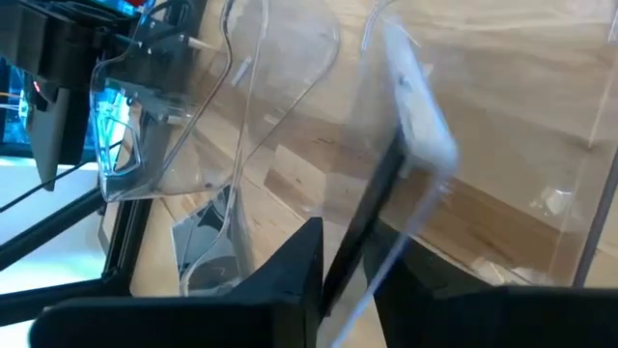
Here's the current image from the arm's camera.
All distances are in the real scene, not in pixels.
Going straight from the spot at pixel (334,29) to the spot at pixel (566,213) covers 0.199 metres.
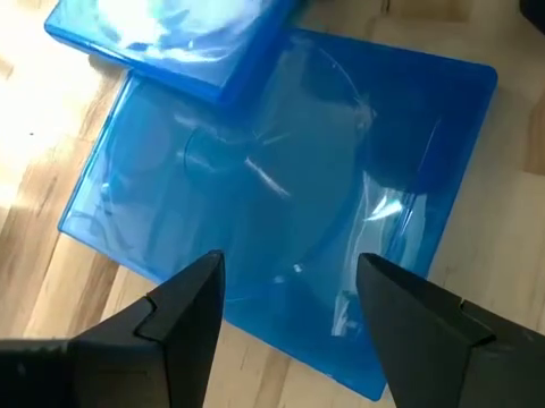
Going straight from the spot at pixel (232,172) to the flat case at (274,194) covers 0.024 metres.
